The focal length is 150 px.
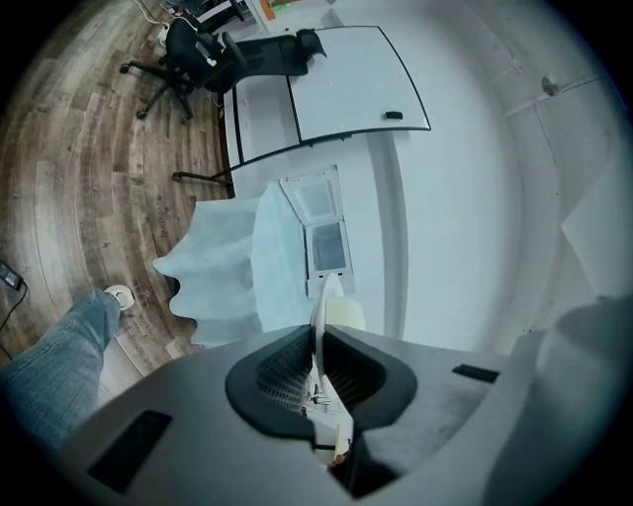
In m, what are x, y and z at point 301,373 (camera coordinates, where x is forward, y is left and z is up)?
(0.085, 0.010, -0.082)

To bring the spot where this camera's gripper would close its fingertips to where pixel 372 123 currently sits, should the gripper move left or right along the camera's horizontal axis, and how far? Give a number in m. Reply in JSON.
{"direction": "right", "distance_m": 0.346}

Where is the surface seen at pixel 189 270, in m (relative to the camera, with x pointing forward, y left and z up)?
(0.352, 0.366, -0.051)

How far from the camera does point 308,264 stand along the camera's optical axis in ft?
2.794

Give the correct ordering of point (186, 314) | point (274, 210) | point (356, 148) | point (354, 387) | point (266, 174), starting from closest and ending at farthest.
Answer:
point (354, 387) → point (186, 314) → point (274, 210) → point (356, 148) → point (266, 174)

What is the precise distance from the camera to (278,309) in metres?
0.441

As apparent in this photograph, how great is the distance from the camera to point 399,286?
1313 mm

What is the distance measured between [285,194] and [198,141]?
109.4 centimetres

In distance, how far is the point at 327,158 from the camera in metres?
1.095

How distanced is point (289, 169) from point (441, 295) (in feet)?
5.890

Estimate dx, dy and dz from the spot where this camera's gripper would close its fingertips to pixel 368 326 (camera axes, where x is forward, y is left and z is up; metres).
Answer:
(1.351, -0.548, -0.743)

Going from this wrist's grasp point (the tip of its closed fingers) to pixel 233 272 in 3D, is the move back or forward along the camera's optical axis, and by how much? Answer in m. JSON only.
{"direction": "forward", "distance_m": 0.244}

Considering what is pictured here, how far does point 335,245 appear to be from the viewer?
0.855 m

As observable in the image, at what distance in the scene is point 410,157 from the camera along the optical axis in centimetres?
88.9

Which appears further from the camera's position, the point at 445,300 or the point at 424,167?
the point at 445,300

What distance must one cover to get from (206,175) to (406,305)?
82.17 inches

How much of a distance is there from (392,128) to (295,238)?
941 mm

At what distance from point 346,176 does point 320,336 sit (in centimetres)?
125.1

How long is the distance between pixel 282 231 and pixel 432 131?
137.8cm

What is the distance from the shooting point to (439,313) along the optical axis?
1.188 metres

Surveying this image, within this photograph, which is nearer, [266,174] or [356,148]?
[356,148]

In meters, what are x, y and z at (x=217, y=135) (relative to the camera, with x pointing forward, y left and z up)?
(1.083, 0.980, 1.155)

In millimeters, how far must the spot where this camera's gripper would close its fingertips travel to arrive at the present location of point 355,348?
46

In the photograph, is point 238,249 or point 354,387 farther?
point 238,249

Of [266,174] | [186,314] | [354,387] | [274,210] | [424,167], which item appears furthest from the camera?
[266,174]

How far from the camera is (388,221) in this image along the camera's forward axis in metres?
1.179

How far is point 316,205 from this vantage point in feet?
2.482
